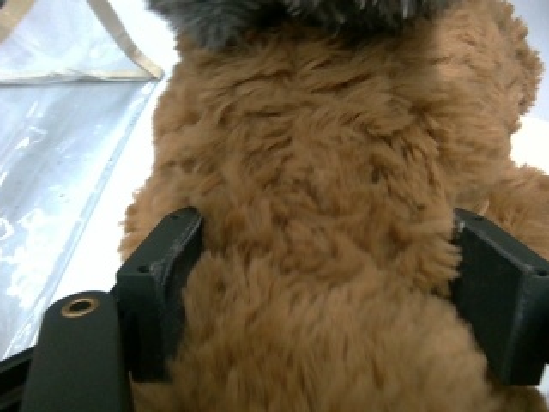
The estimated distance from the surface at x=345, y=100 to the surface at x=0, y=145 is 32.0 cm.
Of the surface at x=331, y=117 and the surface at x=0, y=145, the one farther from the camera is the surface at x=0, y=145.
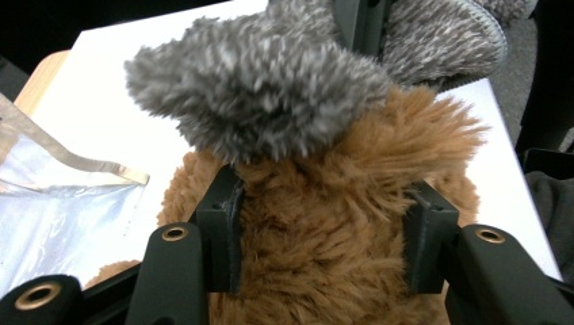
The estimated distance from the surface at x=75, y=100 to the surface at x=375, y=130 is 40.3 cm.
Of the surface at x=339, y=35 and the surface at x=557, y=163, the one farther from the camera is the surface at x=557, y=163.
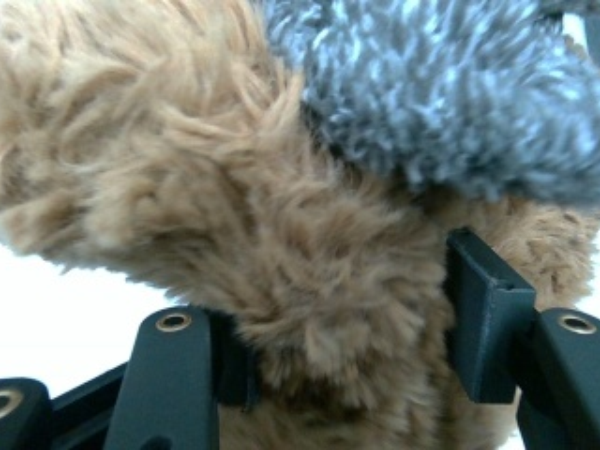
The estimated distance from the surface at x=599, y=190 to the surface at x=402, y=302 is 3.7 cm.
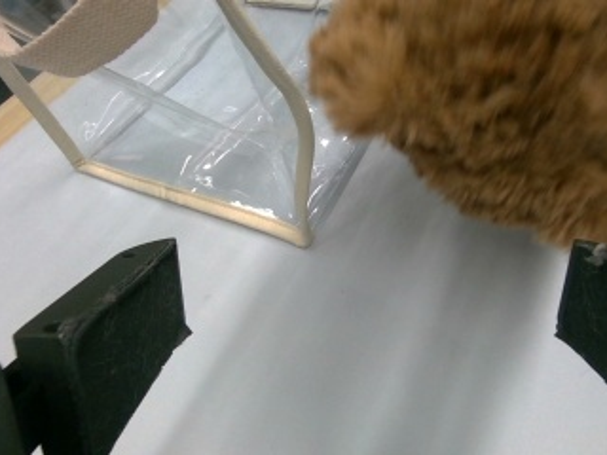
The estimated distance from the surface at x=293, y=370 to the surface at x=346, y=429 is 4.0 cm.
